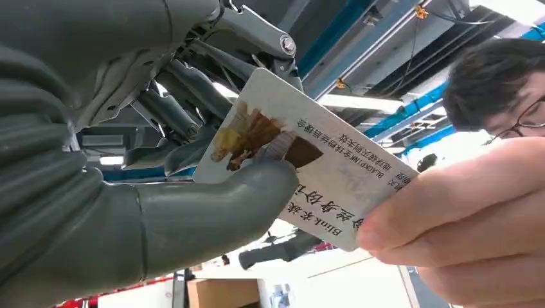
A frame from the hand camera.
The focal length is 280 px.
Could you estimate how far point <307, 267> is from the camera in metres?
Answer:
0.409
